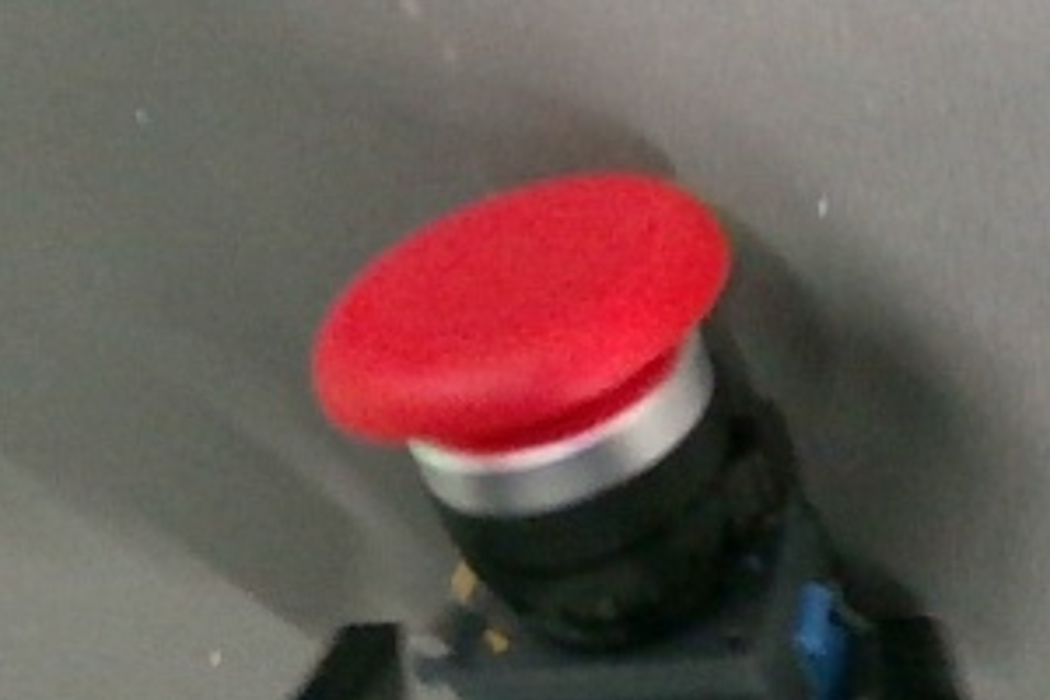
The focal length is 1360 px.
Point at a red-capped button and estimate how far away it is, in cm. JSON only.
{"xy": [533, 309], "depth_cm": 11.3}
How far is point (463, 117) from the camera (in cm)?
13.9
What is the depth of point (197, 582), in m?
0.174
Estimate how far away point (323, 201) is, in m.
0.147
